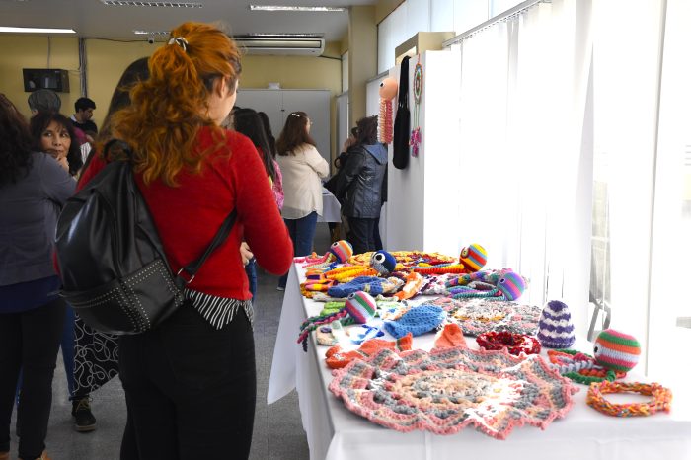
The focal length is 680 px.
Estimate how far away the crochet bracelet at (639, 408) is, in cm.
127.6
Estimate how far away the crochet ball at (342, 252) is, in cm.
265.4
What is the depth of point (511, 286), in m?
2.08
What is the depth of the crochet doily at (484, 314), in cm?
188.8
